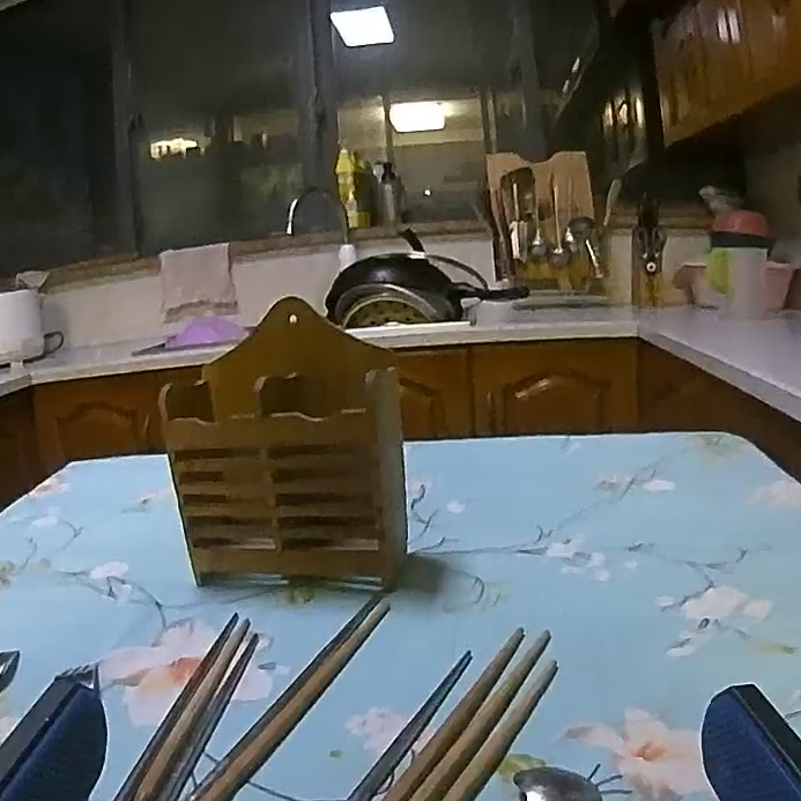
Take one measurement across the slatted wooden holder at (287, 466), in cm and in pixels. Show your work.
True size ≈ 18.7 cm
Edges: (277, 303), (287, 577)
Size in the image = √((287 − 277)² + (577 − 303)²) = 274 px
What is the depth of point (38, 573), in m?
0.506
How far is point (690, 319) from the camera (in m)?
1.440
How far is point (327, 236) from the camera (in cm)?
192.2
